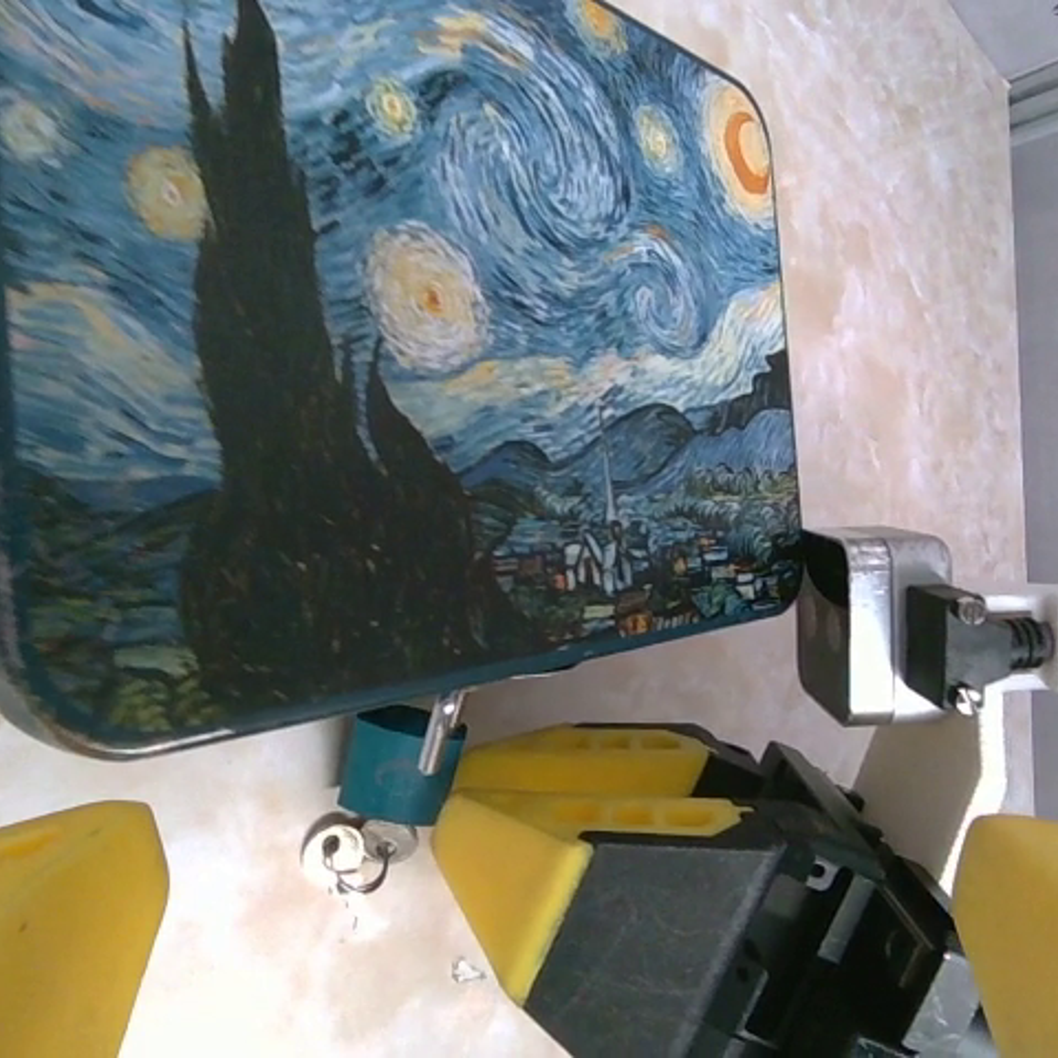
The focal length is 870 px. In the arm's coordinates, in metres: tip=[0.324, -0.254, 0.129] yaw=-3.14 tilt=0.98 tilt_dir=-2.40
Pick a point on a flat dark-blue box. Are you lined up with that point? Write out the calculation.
Flat dark-blue box: at (417, 333)
Spot straight below the gripper: (128, 760)
Offset right in the picture ≈ 0.007 m
Offset up in the picture ≈ 0.070 m
Picture right, in the arm's axes = (cos(yaw), sin(yaw)) = (cos(-3.14), sin(-3.14)) = (-1.000, -0.002)
Picture up, in the arm's axes = (-sin(yaw), cos(yaw)) = (0.002, -1.000)
Move = offset right · picture right + offset up · picture up = 0.007 · (-1.000, -0.002) + 0.070 · (0.002, -1.000) = (-0.007, -0.070) m
Target = tip + move = (0.324, -0.254) + (-0.007, -0.070) = (0.317, -0.324) m
Distance to move = √((-0.007)² + (-0.070)²) = 0.070 m
Lined up (within 0.02 m)? 0.070 ≥ 0.02, so no
